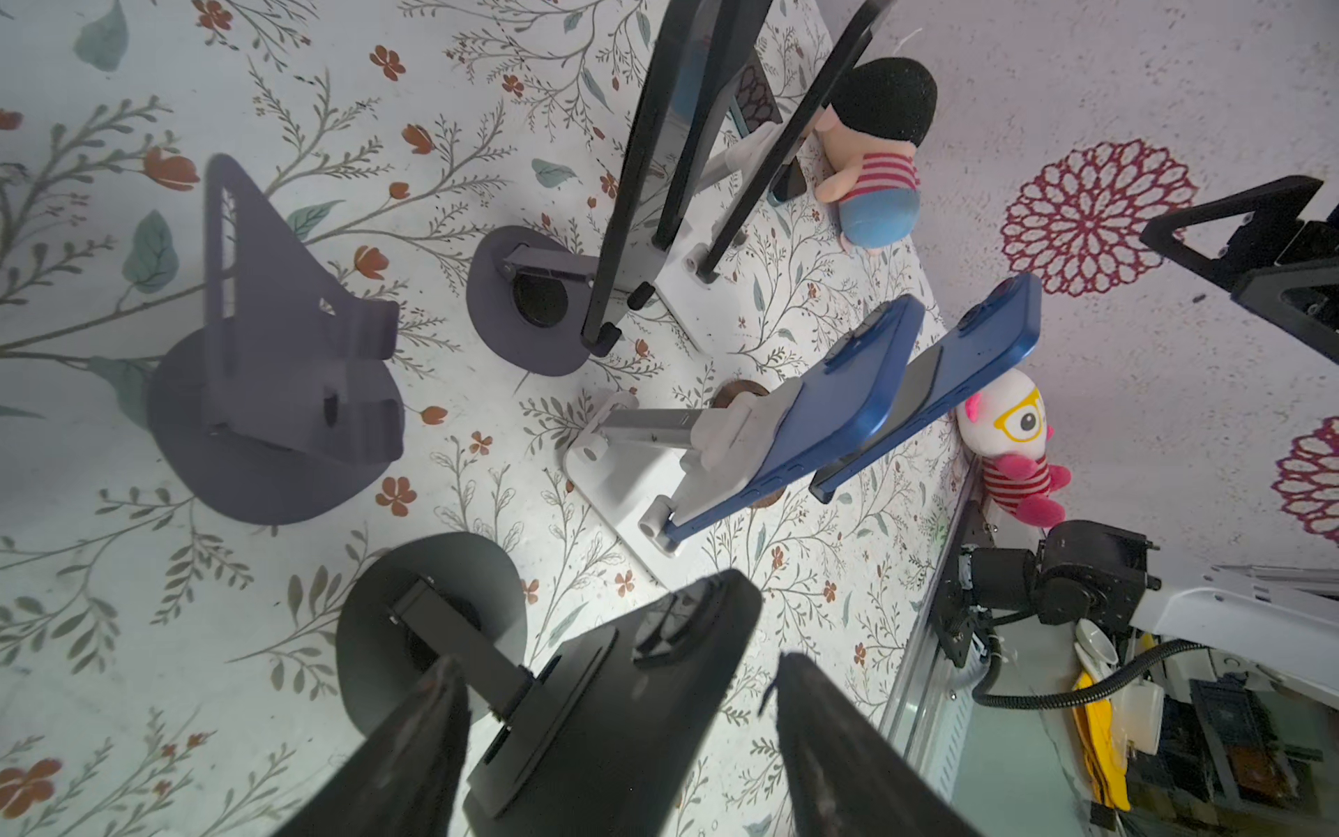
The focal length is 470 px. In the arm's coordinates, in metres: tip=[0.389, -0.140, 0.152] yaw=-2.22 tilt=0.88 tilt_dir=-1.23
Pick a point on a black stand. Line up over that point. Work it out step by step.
Black stand: pixel (370, 653)
Where the gripper would land: (625, 684)
Gap right in the image ~ -0.027 m
Gap up in the image ~ -0.018 m (measured in the arm's xy plane; from this camera angle, the point appears above the landing spot)
Image right, in the arm's axes = (cos(yaw), sin(yaw)) = (cos(-2.22), sin(-2.22)) = (-0.605, -0.797)
Image up, in the arm's axes = (-sin(yaw), cos(yaw)) = (0.797, -0.605)
Move = gap right * image right + gap up * image up = -0.027 * (-0.605, -0.797) + (-0.018) * (0.797, -0.605) = (0.002, 0.032) m
Goal = tip + move = (0.389, -0.140) + (0.002, 0.032) = (0.391, -0.108) m
Distance to move = sqrt(0.002**2 + 0.032**2) = 0.032 m
Lined up before the move (within 0.02 m)? 0.032 >= 0.02, so no
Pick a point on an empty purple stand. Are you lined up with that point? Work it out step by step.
Empty purple stand: pixel (277, 348)
Where the gripper would land: (625, 684)
Gap right in the image ~ -0.067 m
Gap up in the image ~ 0.070 m
Image right, in the arm's axes = (cos(yaw), sin(yaw)) = (cos(-2.22), sin(-2.22)) = (-0.605, -0.797)
Image up, in the arm's axes = (-sin(yaw), cos(yaw)) = (0.797, -0.605)
Move = gap right * image right + gap up * image up = -0.067 * (-0.605, -0.797) + 0.070 * (0.797, -0.605) = (0.096, 0.011) m
Goal = tip + move = (0.389, -0.140) + (0.096, 0.011) = (0.485, -0.129) m
Distance to move = sqrt(0.096**2 + 0.011**2) = 0.097 m
Lined up (within 0.02 m)? 0.097 >= 0.02, so no
